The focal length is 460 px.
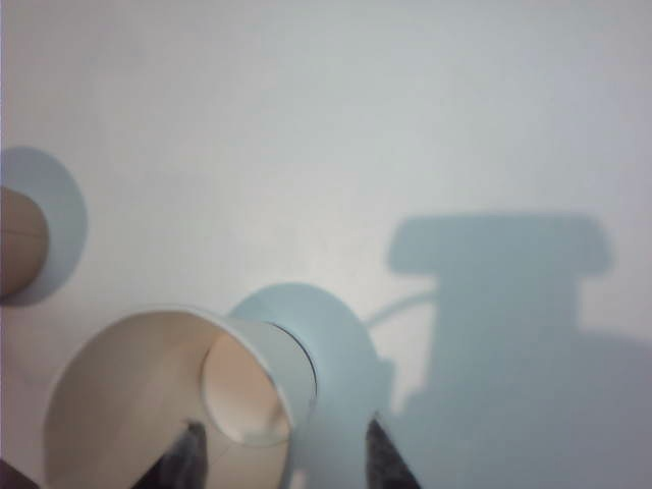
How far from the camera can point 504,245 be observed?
0.19 metres

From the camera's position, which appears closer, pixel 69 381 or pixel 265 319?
pixel 69 381

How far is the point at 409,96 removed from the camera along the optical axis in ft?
0.67

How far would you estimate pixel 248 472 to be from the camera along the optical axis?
203 millimetres

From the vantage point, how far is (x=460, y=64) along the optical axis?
0.660 feet

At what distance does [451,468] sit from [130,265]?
0.17 meters

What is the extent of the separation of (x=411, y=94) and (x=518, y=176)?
0.06 m

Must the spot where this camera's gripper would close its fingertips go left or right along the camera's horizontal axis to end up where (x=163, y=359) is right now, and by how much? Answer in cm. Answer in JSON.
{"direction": "left", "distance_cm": 5.4}

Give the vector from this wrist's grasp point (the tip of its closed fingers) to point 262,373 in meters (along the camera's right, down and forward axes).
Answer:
(-0.022, 0.021, 0.111)

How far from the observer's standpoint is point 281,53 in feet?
0.71

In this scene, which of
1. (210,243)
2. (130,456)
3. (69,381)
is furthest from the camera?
(210,243)

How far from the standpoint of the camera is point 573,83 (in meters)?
0.19

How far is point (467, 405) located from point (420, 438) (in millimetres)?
24

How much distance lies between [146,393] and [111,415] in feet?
0.06

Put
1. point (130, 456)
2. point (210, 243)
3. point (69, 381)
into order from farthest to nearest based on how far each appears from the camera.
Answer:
point (210, 243) → point (130, 456) → point (69, 381)

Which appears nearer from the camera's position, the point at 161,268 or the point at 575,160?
the point at 575,160

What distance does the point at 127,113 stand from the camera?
226mm

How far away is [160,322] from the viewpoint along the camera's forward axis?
15.1 centimetres

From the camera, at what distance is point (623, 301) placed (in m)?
0.18

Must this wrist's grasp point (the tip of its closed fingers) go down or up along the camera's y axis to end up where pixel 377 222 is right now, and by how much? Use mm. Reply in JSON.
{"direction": "up", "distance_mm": 46}

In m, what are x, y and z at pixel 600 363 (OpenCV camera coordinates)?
(0.107, 0.048, 0.185)

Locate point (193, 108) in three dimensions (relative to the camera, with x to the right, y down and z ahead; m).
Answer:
(-0.066, -0.064, 0.221)

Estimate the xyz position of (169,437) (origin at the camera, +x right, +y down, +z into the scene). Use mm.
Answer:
(-62, 74, 178)

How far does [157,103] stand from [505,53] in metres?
0.16

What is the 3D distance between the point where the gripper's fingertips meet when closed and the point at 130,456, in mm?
90

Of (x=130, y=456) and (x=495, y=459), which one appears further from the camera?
(x=495, y=459)

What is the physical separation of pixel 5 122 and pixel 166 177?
3.74 inches
